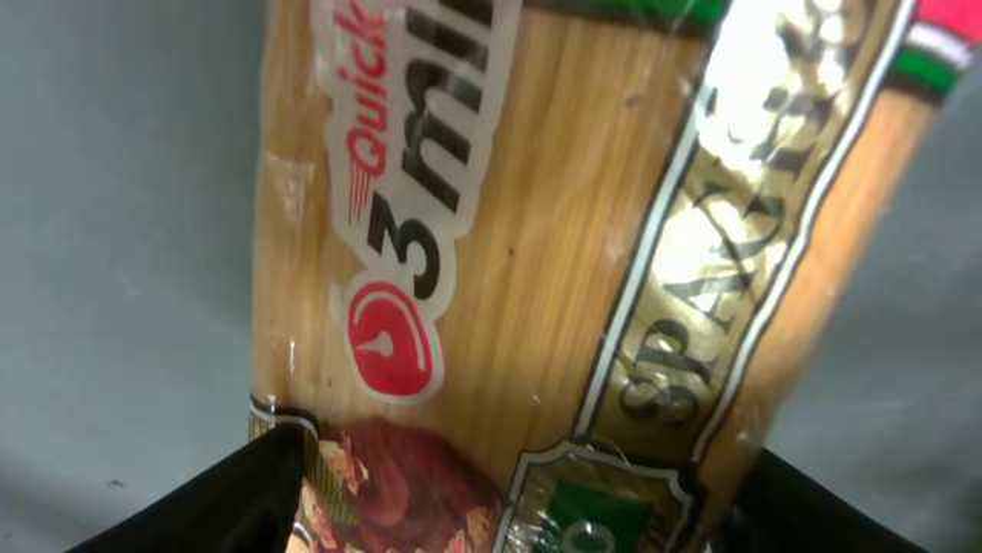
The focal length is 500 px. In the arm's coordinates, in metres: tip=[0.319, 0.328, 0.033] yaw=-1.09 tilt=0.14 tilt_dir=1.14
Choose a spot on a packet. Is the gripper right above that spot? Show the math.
Packet: pixel (513, 291)
Where the gripper would land: (493, 410)
Error right in the image ≈ 0.005 m
Error up in the image ≈ 0.042 m
Image right, in the arm's axes = (cos(yaw), sin(yaw)) = (cos(-1.09), sin(-1.09)) = (0.462, -0.887)
Image up, in the arm's axes = (-sin(yaw), cos(yaw)) = (0.887, 0.462)
Move = error right × image right + error up × image up = 0.005 × (0.462, -0.887) + 0.042 × (0.887, 0.462) = (0.040, 0.015) m
Target = tip + move = (0.319, 0.328) + (0.040, 0.015) = (0.359, 0.343) m
Length of the move = √(0.040² + 0.015²) = 0.043 m
Lined up (within 0.02 m)? 0.043 ≥ 0.02, so no
